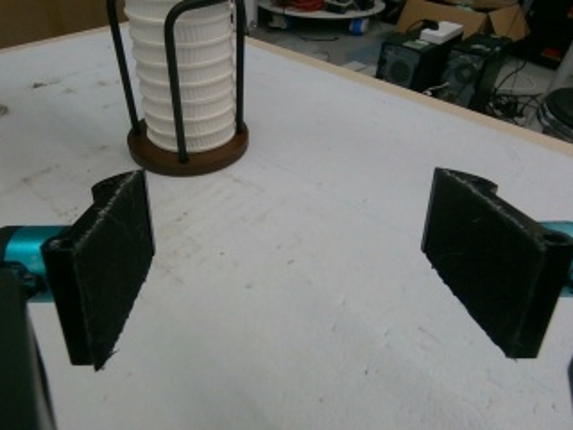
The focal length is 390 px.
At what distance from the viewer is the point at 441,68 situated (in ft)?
5.325

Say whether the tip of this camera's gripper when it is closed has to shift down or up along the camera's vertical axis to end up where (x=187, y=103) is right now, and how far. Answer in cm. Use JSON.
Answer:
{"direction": "up", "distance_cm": 9.0}

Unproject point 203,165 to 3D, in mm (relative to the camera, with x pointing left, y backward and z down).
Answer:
(67, -308, -40)

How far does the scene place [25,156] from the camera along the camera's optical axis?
12.56 inches

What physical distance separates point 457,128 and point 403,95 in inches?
3.24

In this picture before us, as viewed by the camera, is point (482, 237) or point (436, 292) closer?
point (482, 237)

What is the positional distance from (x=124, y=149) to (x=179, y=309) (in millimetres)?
184

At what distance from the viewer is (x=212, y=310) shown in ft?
0.713

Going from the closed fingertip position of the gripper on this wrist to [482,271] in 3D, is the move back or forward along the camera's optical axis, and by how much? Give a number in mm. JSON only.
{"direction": "back", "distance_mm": 23}

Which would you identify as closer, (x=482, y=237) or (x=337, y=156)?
(x=482, y=237)

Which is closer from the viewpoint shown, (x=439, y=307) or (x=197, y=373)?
(x=197, y=373)

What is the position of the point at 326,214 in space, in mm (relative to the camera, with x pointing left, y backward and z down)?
(-29, -287, -1)

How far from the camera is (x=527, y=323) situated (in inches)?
3.06

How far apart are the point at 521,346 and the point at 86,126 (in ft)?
1.271

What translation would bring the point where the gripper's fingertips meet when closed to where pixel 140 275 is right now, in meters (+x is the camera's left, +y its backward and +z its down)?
(0.038, 0.016, 0.009)

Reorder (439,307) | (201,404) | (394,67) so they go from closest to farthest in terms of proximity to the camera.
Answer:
(201,404) → (439,307) → (394,67)

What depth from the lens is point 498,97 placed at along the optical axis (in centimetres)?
188.6

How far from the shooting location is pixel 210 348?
20.0 cm

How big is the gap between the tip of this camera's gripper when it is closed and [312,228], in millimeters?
163

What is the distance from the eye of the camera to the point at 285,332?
0.211 meters

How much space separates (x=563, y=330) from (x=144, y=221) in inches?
9.31

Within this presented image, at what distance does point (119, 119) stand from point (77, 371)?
0.267 m

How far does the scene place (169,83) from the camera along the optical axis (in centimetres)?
27.5

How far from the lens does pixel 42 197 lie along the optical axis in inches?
10.99

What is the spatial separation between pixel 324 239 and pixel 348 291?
0.044m

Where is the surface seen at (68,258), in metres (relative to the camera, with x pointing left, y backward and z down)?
(0.038, -0.066, 0.008)

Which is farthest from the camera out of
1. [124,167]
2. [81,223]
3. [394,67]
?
[394,67]
